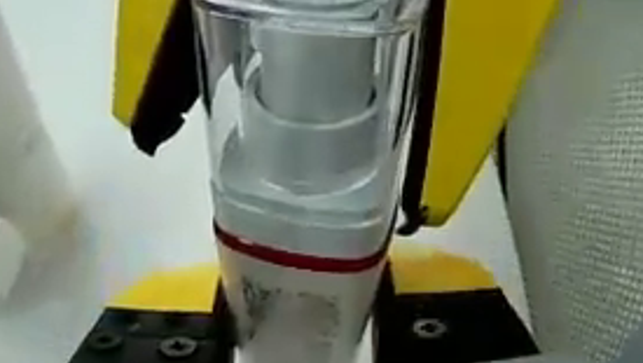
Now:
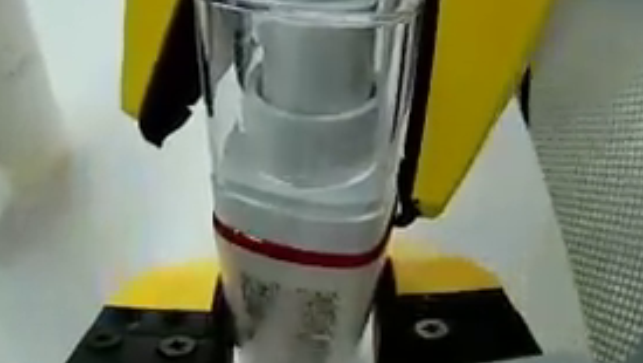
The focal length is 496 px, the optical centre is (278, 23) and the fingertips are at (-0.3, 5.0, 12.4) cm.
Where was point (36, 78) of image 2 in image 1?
[42, 150]
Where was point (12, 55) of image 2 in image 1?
[20, 132]
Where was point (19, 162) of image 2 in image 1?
[31, 220]
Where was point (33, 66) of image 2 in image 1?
[40, 141]
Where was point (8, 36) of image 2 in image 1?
[14, 116]
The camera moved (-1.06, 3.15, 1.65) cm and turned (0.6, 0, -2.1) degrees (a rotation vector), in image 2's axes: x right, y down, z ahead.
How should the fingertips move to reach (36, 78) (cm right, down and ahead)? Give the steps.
In image 1: (42, 150)
Lens distortion: too large to triangulate
Depth ≈ 18.2 cm
Right of the camera ≈ -9.8 cm
Down from the camera ≈ 2.2 cm
From the fingertips = (right, down, depth) − fingertips = (-9.8, 2.2, 18.2) − (-0.3, 5.0, 12.4) = (-9.5, -2.8, 5.8) cm
Would the fingertips close on that exact spot? no
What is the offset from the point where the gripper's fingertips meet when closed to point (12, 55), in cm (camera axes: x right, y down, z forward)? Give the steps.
In image 1: (20, 132)
Lens distortion: too large to triangulate
Depth ≈ 16.8 cm
Right of the camera ≈ -10.1 cm
Down from the camera ≈ 1.2 cm
From the fingertips = (right, down, depth) − fingertips = (-10.1, 1.2, 16.8) − (-0.3, 5.0, 12.4) = (-9.8, -3.8, 4.4) cm
Would the fingertips close on that exact spot? no
